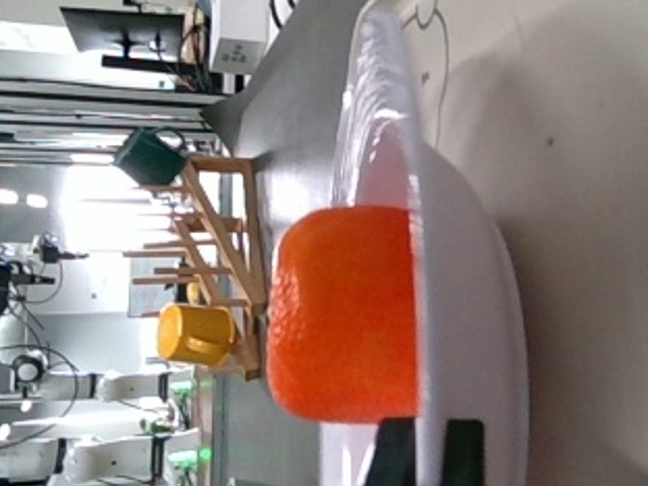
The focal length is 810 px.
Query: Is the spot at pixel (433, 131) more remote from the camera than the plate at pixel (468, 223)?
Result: yep
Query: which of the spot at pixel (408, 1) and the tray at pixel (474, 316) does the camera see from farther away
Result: I think the spot at pixel (408, 1).
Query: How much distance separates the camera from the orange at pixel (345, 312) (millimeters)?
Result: The orange at pixel (345, 312) sits about 219 mm away.
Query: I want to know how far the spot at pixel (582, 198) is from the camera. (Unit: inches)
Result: Depth: 7.2 in.
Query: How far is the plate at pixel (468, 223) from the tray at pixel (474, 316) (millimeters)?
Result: Straight line: 24 mm.
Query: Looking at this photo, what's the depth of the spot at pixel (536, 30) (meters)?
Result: Around 0.209 m.
